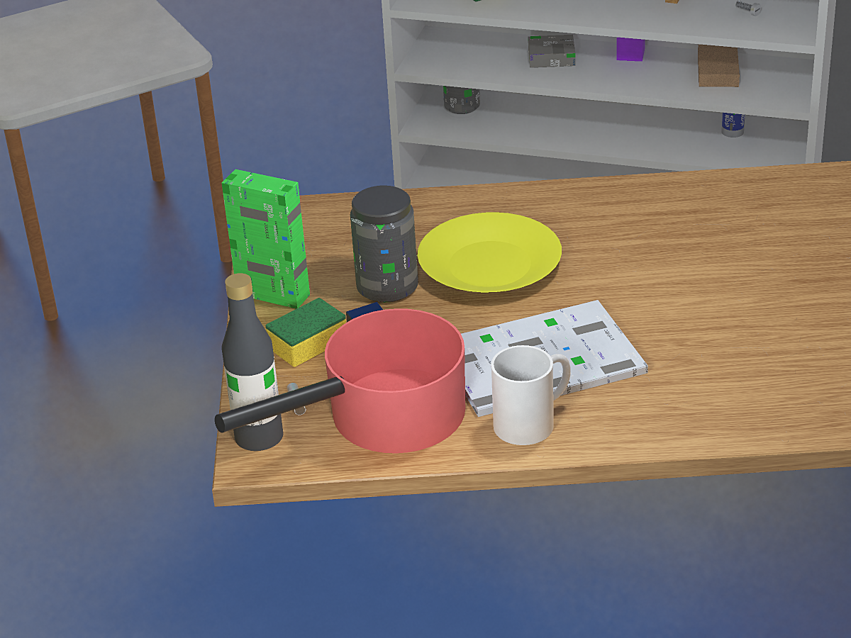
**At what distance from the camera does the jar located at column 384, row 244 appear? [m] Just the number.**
2.34

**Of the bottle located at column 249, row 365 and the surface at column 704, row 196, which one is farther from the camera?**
surface at column 704, row 196

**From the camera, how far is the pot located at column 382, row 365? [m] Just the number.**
2.27

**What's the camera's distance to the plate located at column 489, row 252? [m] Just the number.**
2.48

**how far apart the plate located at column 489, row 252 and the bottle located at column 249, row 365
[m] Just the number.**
0.52

